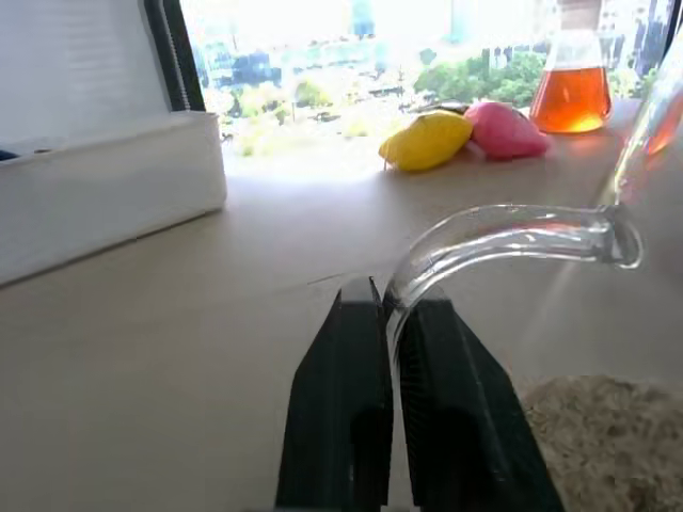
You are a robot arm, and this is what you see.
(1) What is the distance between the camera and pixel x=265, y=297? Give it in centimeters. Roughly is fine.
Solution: 25
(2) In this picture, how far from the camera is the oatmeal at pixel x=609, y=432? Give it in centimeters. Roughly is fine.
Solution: 12
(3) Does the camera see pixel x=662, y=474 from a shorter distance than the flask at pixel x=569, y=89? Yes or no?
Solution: yes
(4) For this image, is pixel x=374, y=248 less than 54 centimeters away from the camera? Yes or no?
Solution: yes
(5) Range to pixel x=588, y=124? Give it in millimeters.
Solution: 530
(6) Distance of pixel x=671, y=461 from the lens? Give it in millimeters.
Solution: 109
